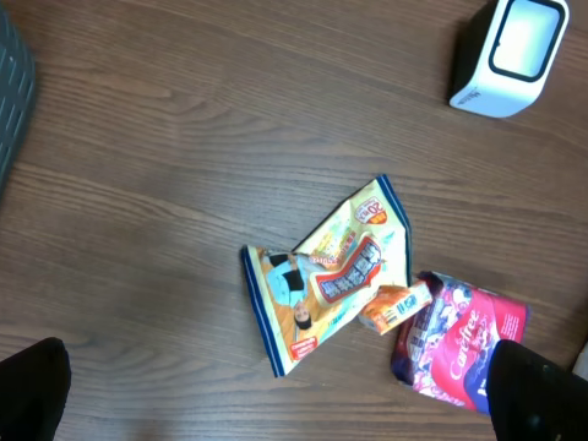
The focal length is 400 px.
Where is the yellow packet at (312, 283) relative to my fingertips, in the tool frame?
Right: 1.7 inches, down: 6.7 inches, forward: 10.9 inches
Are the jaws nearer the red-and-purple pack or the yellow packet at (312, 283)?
The yellow packet
